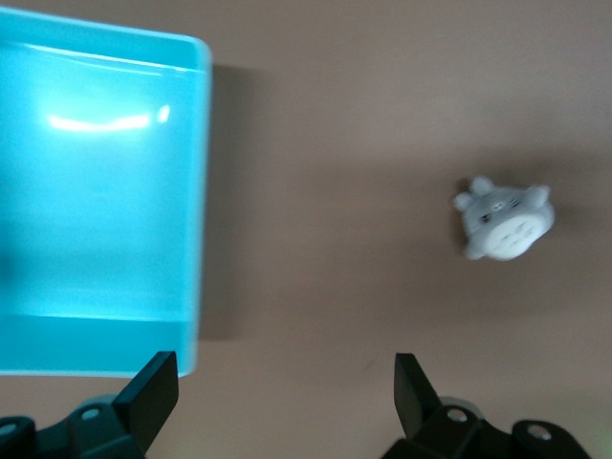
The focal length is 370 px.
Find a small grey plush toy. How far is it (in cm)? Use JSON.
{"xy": [507, 219], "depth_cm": 42.3}
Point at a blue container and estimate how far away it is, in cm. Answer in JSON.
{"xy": [105, 110], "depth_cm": 39.5}
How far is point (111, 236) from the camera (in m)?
0.429
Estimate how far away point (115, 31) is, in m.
0.301
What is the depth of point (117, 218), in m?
0.425
